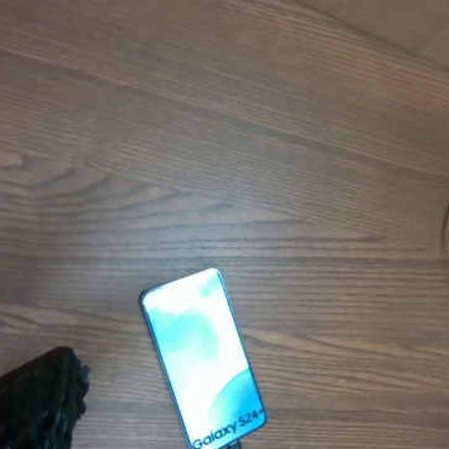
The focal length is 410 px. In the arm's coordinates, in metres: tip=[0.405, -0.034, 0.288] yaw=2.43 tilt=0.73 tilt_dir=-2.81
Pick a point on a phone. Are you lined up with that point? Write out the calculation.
Phone: at (186, 306)
Spot straight below the gripper: (138, 309)
Gap right in the picture ≈ 0.040 m
Gap up in the picture ≈ 0.004 m
Picture right, in the arm's axes = (cos(yaw), sin(yaw)) = (cos(2.43), sin(2.43)) = (-0.757, 0.653)
Picture up, in the arm's axes = (-sin(yaw), cos(yaw)) = (-0.653, -0.757)
Move = gap right × picture right + gap up × picture up = 0.040 × (-0.757, 0.653) + 0.004 × (-0.653, -0.757) = (-0.033, 0.023) m
New position = tip + move = (0.405, -0.034) + (-0.033, 0.023) = (0.372, -0.011) m
Length of the move = √((-0.033)² + 0.023²) = 0.040 m
Lined up (within 0.02 m)? 0.040 ≥ 0.02, so no
